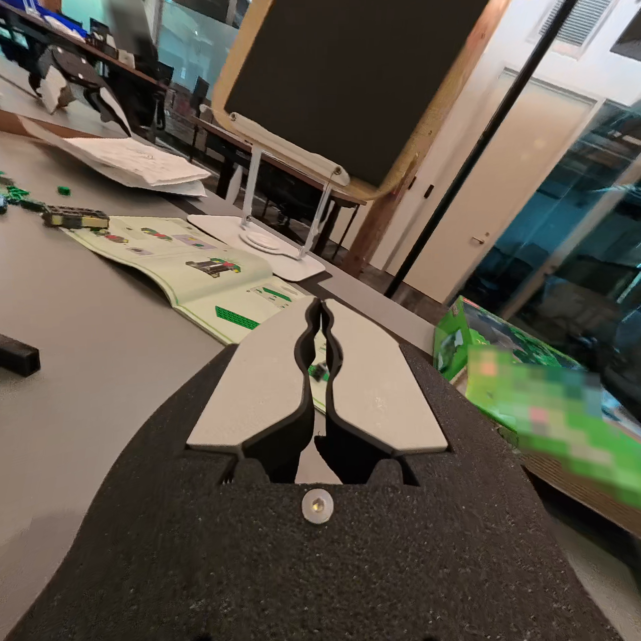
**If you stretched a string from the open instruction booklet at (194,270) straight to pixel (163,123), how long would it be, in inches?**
Roughly 161.3 inches.

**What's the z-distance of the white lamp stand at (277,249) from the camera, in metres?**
Roughly 0.493 metres.

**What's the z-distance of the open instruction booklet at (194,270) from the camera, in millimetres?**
Roughly 292 millimetres.

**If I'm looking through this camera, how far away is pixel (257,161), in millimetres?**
Roughly 465 millimetres.

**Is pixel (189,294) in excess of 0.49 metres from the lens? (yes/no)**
No.

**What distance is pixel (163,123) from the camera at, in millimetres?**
Roughly 3205 millimetres.

